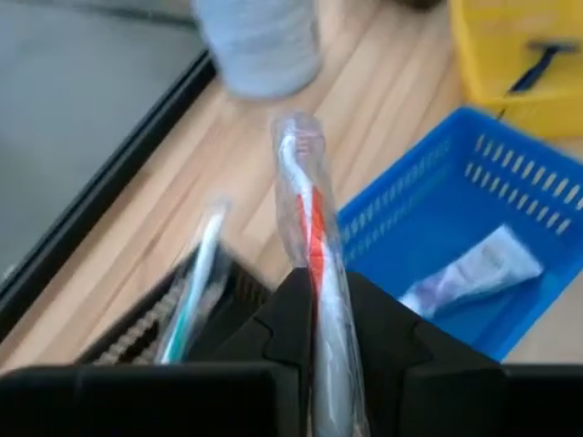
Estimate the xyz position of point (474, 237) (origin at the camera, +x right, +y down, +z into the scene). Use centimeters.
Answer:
(12.6, 1.3, 27.0)

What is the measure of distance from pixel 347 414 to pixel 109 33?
2519mm

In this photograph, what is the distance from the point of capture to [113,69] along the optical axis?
76.67 inches

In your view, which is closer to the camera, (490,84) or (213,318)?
(213,318)

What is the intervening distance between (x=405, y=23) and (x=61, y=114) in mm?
1879

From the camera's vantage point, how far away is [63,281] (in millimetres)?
318

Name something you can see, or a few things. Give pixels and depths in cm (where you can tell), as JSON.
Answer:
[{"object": "red handle", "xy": [305, 206]}, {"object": "yellow bin", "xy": [542, 61], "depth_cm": 33.2}, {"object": "black bin", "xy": [147, 321], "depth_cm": 23.2}, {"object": "white tube", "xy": [469, 273], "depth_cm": 24.0}]

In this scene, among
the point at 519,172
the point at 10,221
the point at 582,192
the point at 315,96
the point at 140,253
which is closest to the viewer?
the point at 582,192

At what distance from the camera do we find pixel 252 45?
0.334 metres

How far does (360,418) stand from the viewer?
76 millimetres

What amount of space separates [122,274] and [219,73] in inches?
9.30

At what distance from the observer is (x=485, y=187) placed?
0.282 metres

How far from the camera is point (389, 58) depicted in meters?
0.386

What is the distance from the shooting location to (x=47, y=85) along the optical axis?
197.6 centimetres

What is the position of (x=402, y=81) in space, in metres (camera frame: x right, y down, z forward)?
(0.103, -0.127, 0.365)

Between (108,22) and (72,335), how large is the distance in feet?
7.907

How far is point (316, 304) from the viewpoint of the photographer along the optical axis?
8.9 centimetres

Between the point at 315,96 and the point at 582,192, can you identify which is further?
the point at 315,96
